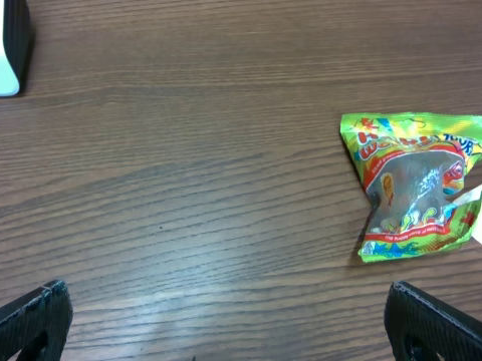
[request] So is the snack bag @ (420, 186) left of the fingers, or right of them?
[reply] right
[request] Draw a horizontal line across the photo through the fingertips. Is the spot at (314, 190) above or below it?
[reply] above
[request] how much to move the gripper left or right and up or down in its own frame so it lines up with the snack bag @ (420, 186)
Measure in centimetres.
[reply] right: 15.8, down: 4.4
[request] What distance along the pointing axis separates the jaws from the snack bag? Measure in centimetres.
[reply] 16.8
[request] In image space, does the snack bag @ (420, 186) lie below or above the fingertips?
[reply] above
